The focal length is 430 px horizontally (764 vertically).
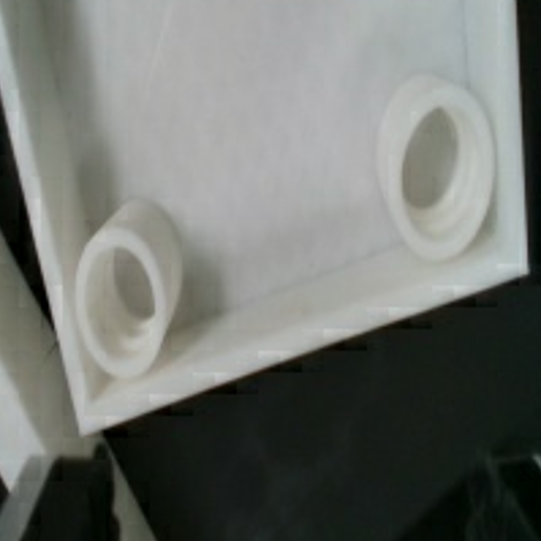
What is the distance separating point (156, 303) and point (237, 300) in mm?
39

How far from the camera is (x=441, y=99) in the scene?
5.37 inches

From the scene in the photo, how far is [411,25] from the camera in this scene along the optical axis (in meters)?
0.16

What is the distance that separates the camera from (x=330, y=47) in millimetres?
159

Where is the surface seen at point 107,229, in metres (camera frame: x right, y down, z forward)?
(-0.058, -0.008, 0.151)

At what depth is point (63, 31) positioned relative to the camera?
16.1 cm

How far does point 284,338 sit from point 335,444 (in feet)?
0.18

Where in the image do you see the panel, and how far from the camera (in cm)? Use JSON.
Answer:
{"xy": [254, 123], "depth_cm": 16.5}

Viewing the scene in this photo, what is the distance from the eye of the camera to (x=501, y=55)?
134 mm

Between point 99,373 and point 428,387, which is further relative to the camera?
point 428,387

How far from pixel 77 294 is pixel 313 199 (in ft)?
0.30

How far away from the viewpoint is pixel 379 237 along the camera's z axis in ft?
0.57

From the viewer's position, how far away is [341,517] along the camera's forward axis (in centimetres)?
19.8

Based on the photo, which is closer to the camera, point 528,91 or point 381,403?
point 528,91

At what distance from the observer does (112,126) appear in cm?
16.7

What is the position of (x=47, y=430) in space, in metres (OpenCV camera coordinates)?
(-0.087, 0.035, 0.167)

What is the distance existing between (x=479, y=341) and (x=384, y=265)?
0.05 metres
